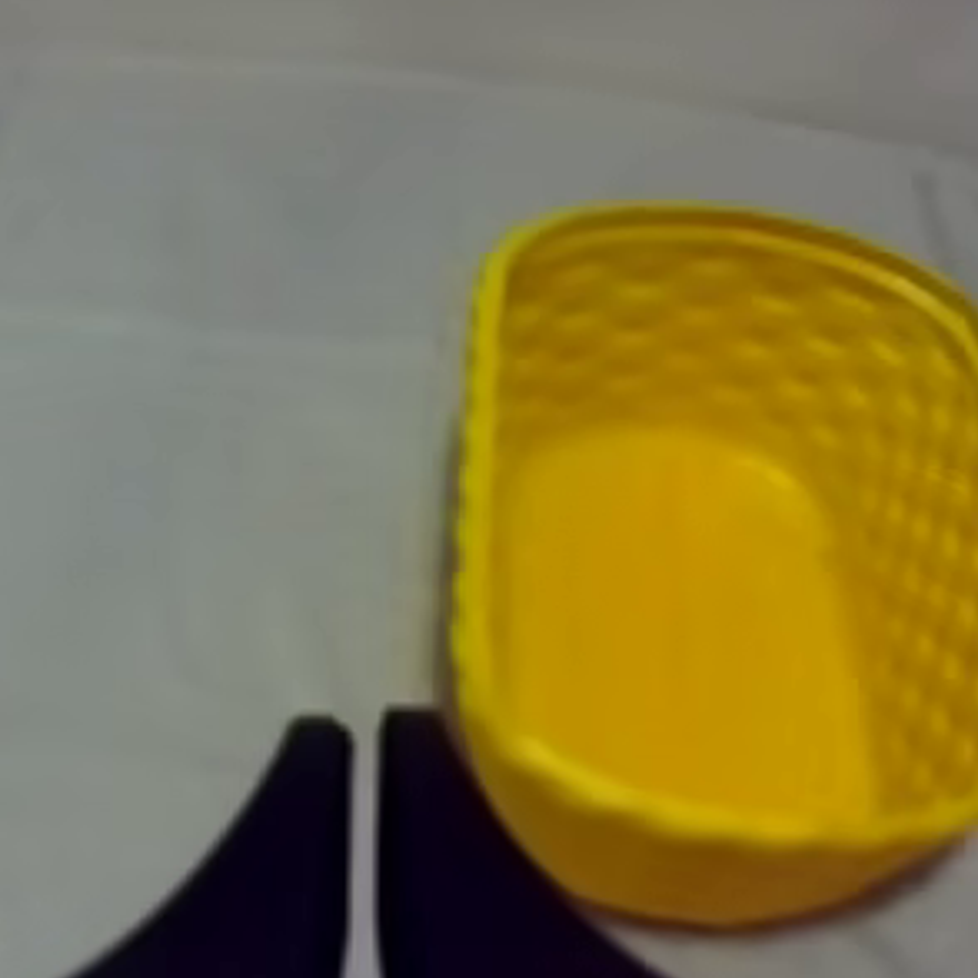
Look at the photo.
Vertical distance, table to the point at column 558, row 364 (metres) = 0.04
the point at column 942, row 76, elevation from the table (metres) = 0.04
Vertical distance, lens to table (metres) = 0.38
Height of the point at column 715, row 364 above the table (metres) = 0.04
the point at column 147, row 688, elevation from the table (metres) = 0.00
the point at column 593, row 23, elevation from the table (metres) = 0.03
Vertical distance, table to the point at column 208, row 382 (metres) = 0.00
